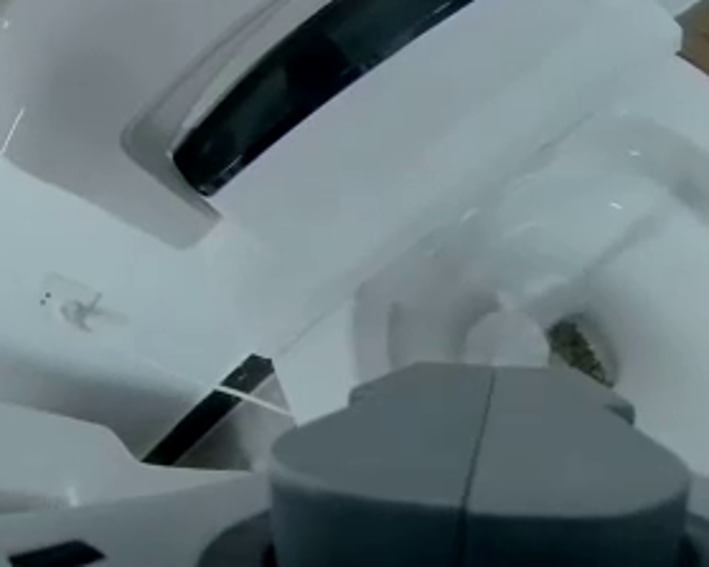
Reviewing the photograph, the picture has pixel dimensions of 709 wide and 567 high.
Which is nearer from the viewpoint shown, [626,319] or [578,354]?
[626,319]

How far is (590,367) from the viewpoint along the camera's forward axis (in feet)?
1.292

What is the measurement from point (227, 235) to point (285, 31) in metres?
0.137

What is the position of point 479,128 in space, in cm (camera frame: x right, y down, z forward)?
(7.6, -10.2, 23.0)

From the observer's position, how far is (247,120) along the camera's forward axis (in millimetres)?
231

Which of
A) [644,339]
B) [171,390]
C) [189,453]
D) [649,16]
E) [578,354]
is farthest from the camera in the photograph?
[189,453]

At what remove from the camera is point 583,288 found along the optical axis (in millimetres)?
357

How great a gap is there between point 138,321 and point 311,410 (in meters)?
0.457

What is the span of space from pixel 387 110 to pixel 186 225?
149 millimetres

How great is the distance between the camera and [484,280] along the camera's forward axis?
0.367 metres

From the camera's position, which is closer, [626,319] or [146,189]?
[146,189]

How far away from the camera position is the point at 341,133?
0.229 meters

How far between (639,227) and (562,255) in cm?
8.3

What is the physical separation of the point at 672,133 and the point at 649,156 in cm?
4.1

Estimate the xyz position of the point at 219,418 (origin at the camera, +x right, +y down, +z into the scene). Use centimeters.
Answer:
(-31.9, 30.5, 90.8)

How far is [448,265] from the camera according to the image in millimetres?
358

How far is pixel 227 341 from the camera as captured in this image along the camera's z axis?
0.733 metres

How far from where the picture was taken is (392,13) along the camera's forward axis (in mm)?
197

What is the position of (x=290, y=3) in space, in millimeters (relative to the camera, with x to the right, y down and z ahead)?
(-46, -157, 199)

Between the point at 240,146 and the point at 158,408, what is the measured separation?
28.61 inches

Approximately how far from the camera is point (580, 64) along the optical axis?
0.208 metres

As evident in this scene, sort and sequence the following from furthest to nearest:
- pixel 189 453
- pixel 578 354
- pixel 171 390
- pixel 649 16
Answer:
pixel 189 453, pixel 171 390, pixel 578 354, pixel 649 16

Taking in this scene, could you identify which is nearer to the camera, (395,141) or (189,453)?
(395,141)
